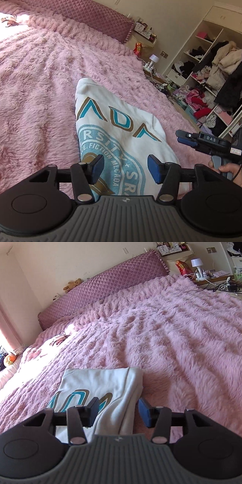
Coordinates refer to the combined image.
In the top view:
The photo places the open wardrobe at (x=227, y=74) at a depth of 1586 millimeters.
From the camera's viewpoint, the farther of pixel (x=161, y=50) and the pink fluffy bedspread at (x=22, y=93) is pixel (x=161, y=50).
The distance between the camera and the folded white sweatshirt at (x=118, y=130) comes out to 294 millimeters.
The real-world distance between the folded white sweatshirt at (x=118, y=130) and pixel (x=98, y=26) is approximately 1743 millimeters.
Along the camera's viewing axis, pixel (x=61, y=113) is 277 millimeters out.
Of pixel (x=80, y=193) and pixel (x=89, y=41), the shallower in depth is pixel (x=80, y=193).
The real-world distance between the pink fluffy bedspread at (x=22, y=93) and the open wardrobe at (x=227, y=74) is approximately 2369 millimeters.
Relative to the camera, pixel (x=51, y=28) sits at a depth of 977 millimeters.
